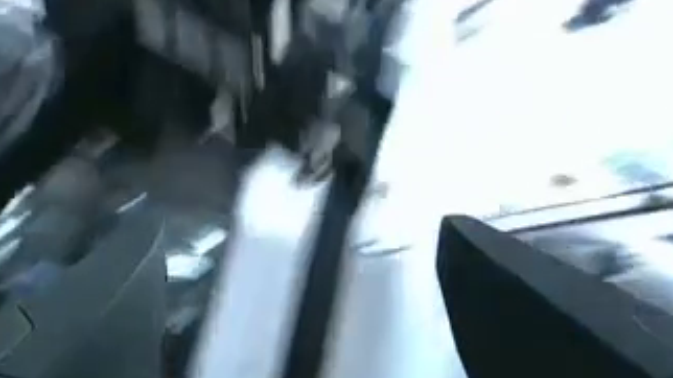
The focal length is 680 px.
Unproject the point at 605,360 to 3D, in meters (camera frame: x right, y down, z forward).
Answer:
(0.025, 0.016, 0.070)

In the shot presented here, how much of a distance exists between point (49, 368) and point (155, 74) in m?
0.223

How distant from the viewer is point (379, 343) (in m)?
4.613

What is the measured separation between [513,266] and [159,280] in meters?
0.047

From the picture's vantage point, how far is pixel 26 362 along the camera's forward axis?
6.0cm

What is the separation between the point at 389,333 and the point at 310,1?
14.648 ft

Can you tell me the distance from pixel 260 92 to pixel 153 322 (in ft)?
0.638

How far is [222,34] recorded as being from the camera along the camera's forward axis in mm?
271

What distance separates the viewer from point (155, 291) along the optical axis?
0.092 meters

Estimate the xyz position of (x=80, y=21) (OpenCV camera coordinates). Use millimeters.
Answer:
(-99, -64, 247)

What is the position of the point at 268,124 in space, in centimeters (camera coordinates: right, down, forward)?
(-2.9, -2.7, 28.3)

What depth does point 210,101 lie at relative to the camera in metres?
0.276

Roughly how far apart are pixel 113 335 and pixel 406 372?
4632 mm

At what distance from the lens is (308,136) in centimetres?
28.8

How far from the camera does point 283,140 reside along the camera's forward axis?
11.33 inches

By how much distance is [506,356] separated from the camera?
0.089m

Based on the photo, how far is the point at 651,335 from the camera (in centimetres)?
7.2
